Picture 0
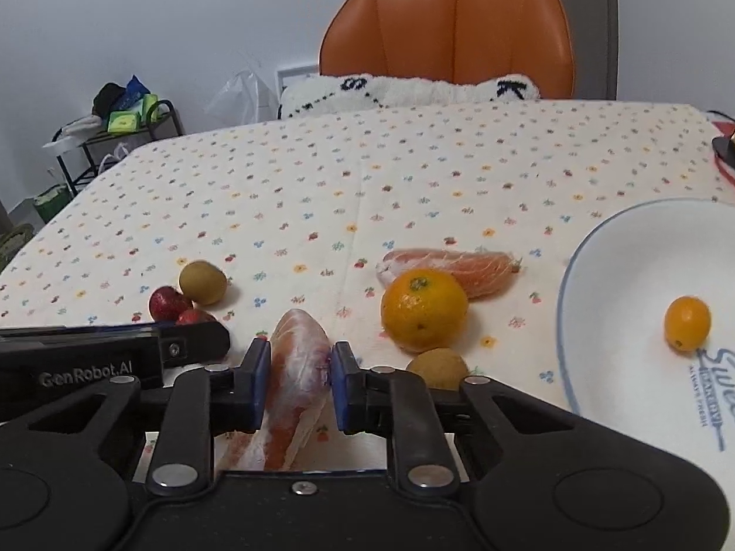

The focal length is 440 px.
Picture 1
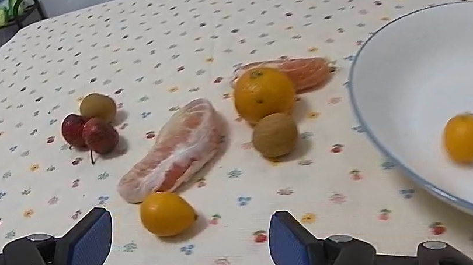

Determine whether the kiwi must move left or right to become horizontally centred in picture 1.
right
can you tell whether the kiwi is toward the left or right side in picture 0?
left
